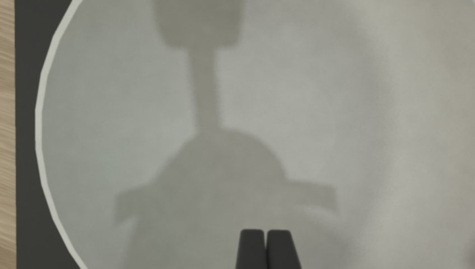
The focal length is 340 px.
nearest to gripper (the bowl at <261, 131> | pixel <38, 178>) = the bowl
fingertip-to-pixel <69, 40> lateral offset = left by 0.076 m
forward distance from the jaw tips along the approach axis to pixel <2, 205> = 0.113 m
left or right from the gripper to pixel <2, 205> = left
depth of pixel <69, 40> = 0.136 m
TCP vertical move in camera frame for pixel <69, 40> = up
